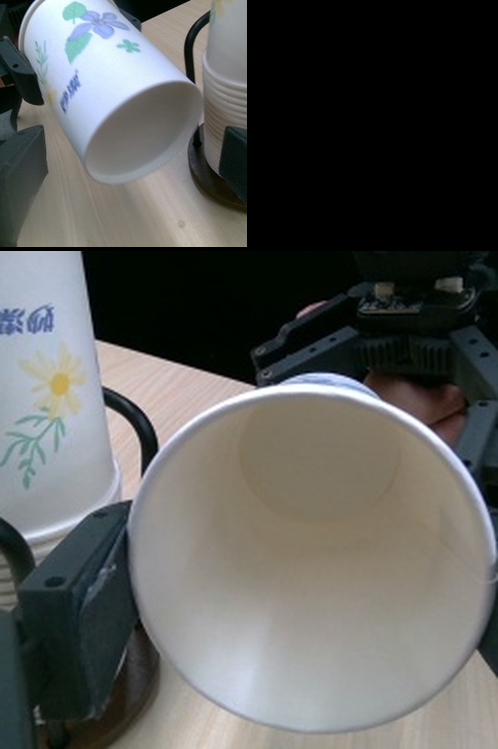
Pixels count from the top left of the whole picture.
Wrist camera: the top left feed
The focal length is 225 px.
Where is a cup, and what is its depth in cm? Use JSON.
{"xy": [116, 88], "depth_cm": 7.5}
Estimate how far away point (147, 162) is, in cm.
10.5
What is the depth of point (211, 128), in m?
0.167
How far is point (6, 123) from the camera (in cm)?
156.4
